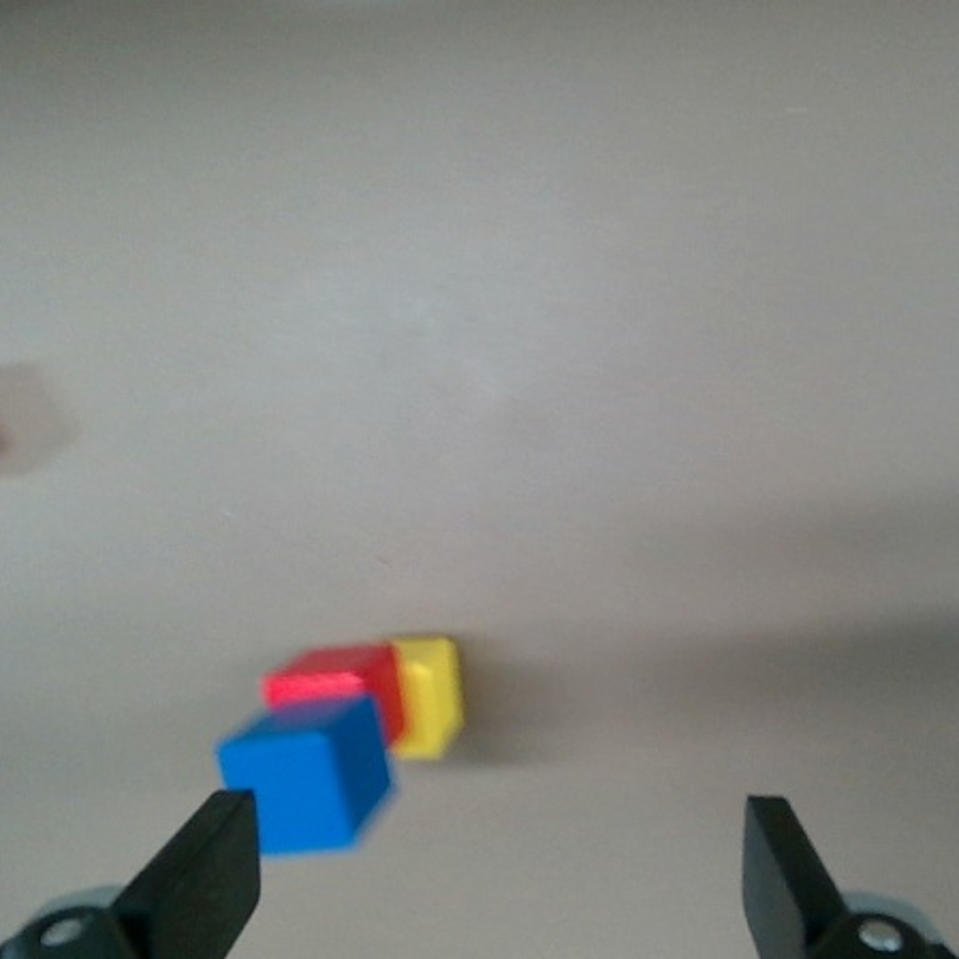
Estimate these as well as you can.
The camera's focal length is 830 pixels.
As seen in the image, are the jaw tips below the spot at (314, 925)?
No.
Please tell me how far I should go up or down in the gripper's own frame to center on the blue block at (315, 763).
54 mm down.
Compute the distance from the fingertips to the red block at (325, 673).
232 mm.
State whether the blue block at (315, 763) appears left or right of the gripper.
Left.
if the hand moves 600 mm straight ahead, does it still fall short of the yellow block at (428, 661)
No.
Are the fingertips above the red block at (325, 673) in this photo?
No.
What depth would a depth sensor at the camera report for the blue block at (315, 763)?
320 mm.
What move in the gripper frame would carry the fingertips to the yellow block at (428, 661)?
58 mm to the left, 46 mm down and 262 mm forward.
